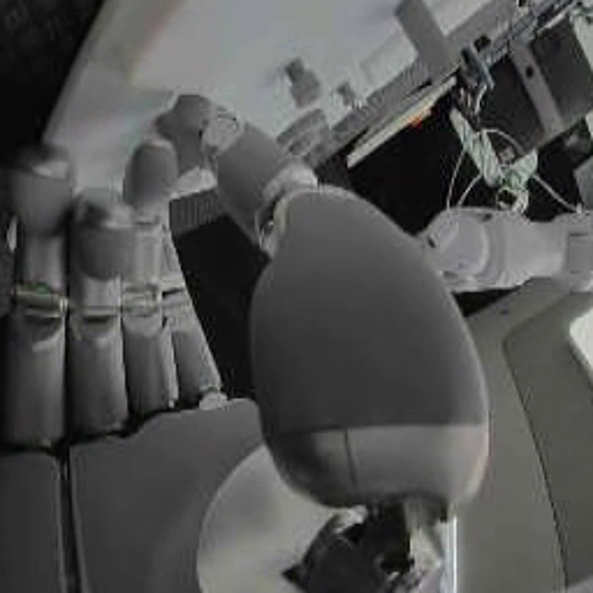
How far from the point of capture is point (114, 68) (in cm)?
6.8

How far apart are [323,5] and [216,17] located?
0.046m

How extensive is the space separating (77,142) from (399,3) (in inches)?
6.06

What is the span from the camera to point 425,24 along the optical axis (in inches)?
4.84

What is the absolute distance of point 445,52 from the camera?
12.3 centimetres

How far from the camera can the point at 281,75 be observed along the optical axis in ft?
0.386

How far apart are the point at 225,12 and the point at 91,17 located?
0.121 ft

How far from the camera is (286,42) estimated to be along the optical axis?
0.314ft

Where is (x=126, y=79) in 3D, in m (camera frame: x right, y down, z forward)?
(-0.041, -0.043, 0.061)

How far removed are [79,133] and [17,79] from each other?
0.030m

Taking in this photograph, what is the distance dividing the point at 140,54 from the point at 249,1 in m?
0.031

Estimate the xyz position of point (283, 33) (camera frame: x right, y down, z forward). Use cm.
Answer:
(-0.1, -7.0, 8.9)

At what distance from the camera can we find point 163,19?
2.09 inches

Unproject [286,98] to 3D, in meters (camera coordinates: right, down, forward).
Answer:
(-0.003, -0.081, 0.146)

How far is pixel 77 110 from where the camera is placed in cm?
7.1

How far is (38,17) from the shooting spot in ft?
0.140

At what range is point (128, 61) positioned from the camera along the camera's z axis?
0.058 metres
